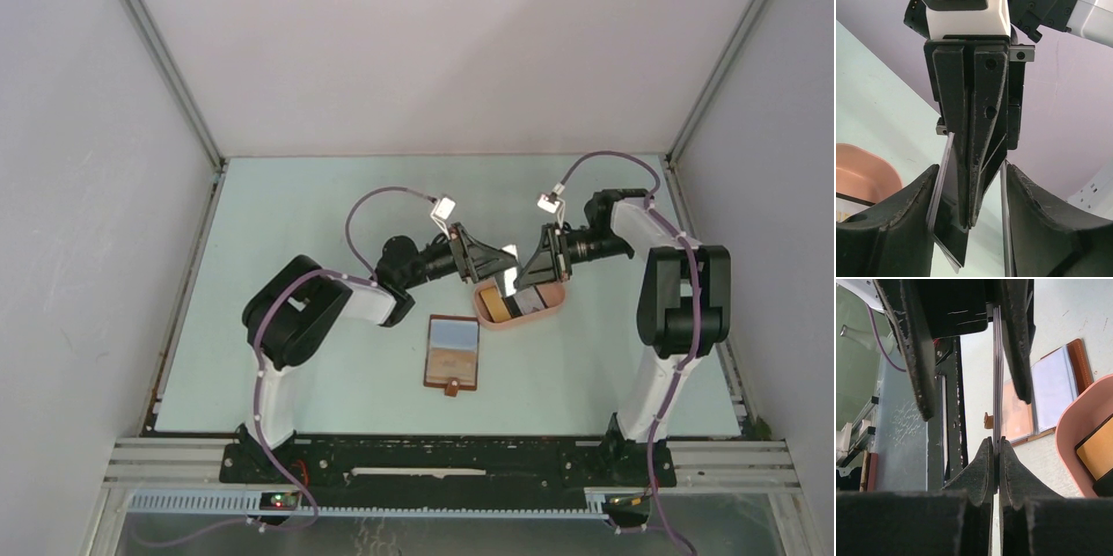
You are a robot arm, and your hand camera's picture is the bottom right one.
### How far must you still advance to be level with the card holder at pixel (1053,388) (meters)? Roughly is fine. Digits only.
0.14

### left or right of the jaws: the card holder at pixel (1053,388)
right

